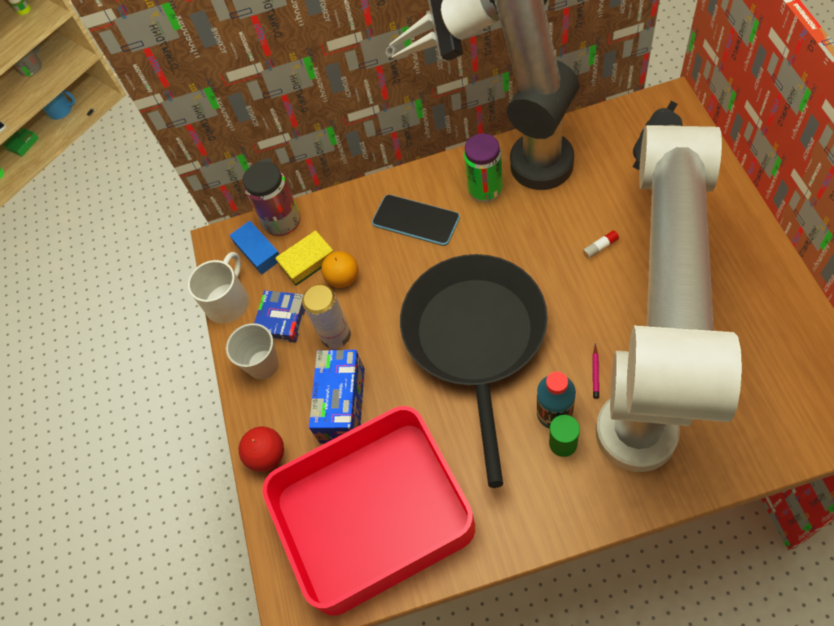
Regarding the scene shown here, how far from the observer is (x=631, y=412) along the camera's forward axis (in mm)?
819

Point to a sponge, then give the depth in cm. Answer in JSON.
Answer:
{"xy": [304, 257], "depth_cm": 140.8}

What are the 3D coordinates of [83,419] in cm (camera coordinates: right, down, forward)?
(-89.2, 28.4, 213.0)

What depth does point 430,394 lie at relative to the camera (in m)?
1.286

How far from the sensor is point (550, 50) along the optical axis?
4.014 feet

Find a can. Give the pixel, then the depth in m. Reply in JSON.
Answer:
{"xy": [327, 316], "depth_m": 1.246}

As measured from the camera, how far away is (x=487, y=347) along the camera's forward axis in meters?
1.308

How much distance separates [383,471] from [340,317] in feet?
0.829

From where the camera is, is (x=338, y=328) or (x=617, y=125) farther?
(x=617, y=125)

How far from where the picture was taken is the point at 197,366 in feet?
7.096

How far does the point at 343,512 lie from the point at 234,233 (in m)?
0.555

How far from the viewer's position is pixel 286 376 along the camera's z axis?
133.3cm

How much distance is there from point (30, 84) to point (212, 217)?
1192mm

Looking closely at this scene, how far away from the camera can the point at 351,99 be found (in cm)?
157.0

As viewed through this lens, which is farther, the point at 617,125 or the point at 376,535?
the point at 617,125

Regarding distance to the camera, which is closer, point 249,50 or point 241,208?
point 249,50

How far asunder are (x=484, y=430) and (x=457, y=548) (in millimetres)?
174

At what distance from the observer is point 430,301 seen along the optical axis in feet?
4.472

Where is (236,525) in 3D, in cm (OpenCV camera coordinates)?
(-44.0, 51.7, 194.0)
